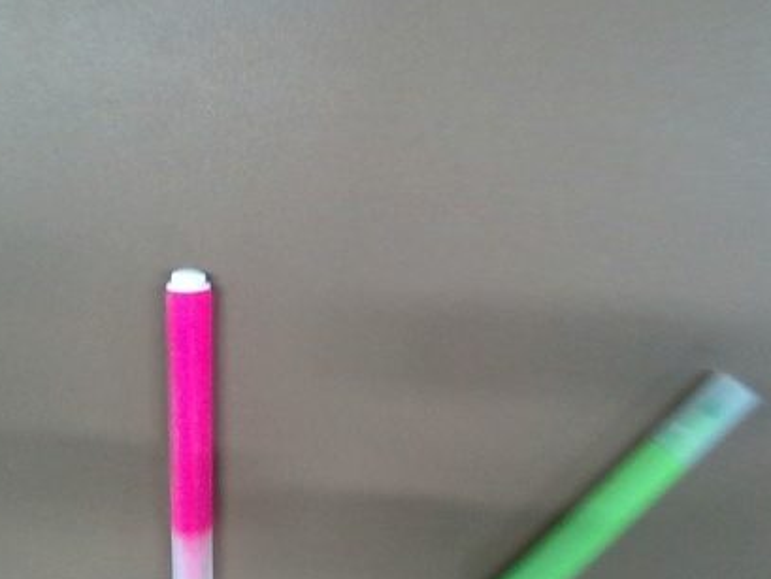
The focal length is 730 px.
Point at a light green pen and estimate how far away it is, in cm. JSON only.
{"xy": [717, 408], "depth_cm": 25.7}
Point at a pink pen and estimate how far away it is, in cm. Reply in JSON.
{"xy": [189, 291], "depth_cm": 24.9}
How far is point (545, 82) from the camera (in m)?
0.240
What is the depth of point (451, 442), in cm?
27.0
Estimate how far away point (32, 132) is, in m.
0.248
